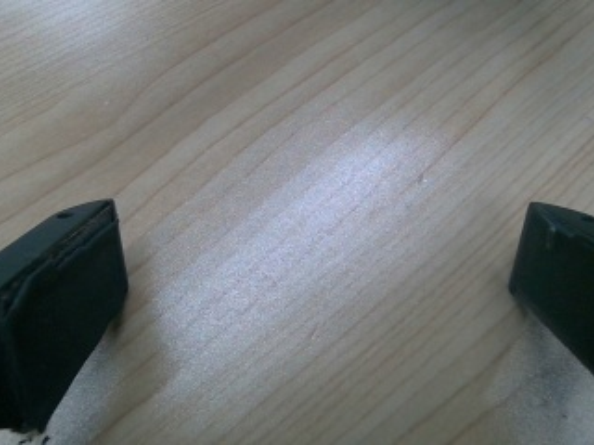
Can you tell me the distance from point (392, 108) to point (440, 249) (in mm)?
45

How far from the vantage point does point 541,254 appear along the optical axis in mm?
76

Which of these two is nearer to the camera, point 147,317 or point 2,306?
point 2,306

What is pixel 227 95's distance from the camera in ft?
0.390

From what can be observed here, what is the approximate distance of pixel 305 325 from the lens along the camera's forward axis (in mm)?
94

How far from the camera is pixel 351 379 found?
9.0 centimetres

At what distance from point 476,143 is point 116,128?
0.336 ft

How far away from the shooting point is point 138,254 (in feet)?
0.327

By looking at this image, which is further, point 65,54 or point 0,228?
point 65,54

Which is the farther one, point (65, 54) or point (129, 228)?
point (65, 54)

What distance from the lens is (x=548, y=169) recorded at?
11.3 centimetres

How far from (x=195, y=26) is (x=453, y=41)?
84 millimetres

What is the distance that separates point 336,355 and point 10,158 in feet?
0.332

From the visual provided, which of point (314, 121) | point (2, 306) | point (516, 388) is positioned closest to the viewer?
point (2, 306)

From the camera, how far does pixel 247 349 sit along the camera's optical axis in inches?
3.62

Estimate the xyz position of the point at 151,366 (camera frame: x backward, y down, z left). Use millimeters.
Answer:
(-90, 32, 33)

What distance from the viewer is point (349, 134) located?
115 mm

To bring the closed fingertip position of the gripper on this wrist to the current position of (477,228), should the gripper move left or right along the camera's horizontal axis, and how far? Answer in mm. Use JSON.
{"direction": "right", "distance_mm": 38}

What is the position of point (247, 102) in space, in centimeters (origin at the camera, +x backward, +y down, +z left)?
(-11.8, -3.5, 1.4)

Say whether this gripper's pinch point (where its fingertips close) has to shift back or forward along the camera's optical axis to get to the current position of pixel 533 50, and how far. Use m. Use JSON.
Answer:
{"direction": "forward", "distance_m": 0.018}

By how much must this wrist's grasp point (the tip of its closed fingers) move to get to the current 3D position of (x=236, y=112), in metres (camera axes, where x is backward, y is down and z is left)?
(-0.005, -0.034, 0.026)

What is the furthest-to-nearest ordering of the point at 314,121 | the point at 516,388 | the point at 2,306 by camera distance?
the point at 314,121
the point at 516,388
the point at 2,306

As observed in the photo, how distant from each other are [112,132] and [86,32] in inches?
1.61

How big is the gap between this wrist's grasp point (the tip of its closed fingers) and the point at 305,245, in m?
0.013

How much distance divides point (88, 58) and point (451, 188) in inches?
4.52

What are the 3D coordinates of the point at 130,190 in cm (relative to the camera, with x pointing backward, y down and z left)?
(-10.6, -0.9, 4.4)

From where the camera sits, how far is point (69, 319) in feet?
0.220
